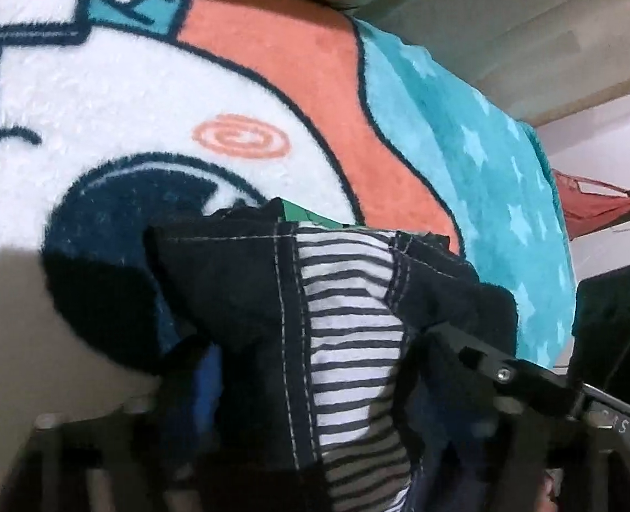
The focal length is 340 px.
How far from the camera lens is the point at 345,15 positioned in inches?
8.90

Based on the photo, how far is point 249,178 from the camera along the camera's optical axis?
0.483 feet

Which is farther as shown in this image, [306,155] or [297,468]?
[306,155]

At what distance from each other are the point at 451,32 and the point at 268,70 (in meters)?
0.261

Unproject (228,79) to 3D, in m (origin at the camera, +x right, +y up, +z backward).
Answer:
(-0.044, 0.088, -0.149)

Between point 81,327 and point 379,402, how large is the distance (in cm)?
10.7

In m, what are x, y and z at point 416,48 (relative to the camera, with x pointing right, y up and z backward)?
(0.102, 0.212, -0.286)

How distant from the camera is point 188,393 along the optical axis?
0.254 ft

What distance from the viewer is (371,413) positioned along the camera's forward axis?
101 millimetres

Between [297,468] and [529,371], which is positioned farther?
[529,371]

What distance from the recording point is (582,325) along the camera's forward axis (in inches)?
6.65

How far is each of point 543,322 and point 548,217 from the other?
0.222 meters

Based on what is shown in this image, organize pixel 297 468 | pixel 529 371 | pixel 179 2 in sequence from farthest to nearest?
1. pixel 179 2
2. pixel 529 371
3. pixel 297 468

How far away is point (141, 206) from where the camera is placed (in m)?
0.117

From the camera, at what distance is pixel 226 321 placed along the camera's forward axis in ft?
0.312

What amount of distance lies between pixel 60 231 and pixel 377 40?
0.879ft

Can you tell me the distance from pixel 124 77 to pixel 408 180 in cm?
18.5

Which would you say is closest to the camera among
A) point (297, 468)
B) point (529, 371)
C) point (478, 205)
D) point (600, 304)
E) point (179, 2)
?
point (297, 468)

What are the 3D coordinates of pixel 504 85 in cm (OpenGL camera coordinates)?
(28.5, 25.5, -40.3)

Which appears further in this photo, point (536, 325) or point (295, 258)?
point (536, 325)

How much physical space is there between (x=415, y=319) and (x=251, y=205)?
0.084m

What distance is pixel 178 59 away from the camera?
13.4cm

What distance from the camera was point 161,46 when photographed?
12.9 centimetres
